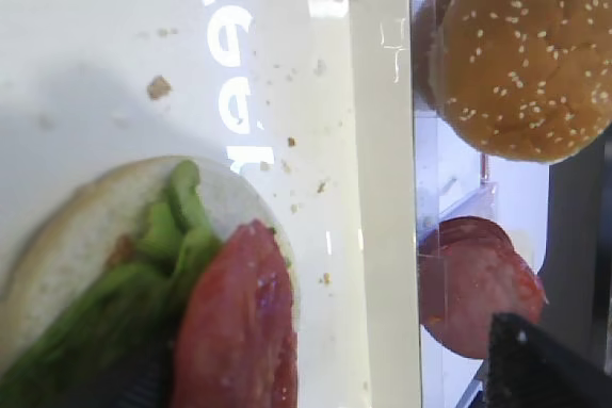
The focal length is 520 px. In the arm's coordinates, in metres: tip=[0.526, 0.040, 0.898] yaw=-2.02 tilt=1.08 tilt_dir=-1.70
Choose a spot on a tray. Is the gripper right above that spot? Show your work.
Tray: at (296, 101)
Spot straight below the gripper: (276, 338)
Gap right in the image ~ 0.061 m
Gap up in the image ~ 0.068 m
Image right, in the arm's axes = (cos(yaw), sin(yaw)) = (cos(-2.02), sin(-2.02)) = (-0.434, -0.901)
Image up, in the arm's axes = (-sin(yaw), cos(yaw)) = (0.901, -0.434)
Move = gap right * image right + gap up * image up = 0.061 * (-0.434, -0.901) + 0.068 * (0.901, -0.434) = (0.035, -0.084) m
Target = tip + move = (0.526, 0.040) + (0.035, -0.084) = (0.561, -0.044) m
Length of the move = sqrt(0.035**2 + (-0.084)**2) = 0.091 m
Lined up (within 0.02 m)? 0.091 >= 0.02, so no
